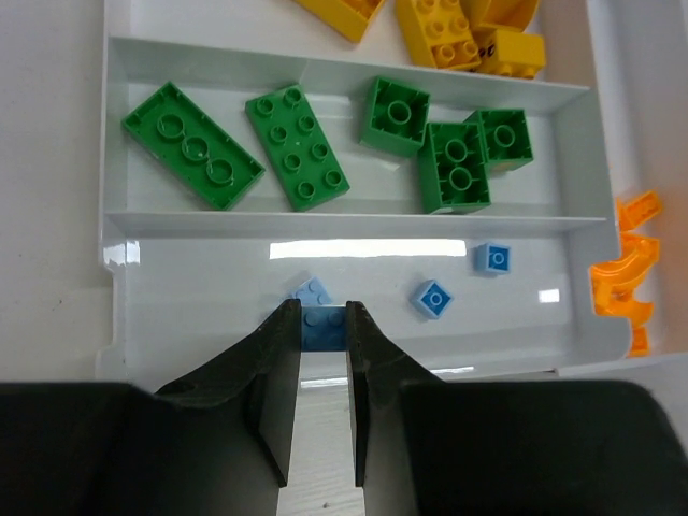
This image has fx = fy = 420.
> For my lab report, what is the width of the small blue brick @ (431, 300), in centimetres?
1.8 cm
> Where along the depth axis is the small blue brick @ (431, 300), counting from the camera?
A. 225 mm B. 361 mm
A
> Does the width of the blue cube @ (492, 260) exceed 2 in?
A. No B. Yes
A
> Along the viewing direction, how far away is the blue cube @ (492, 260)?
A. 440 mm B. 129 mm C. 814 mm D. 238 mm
D
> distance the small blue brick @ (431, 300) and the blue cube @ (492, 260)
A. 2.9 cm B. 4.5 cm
B
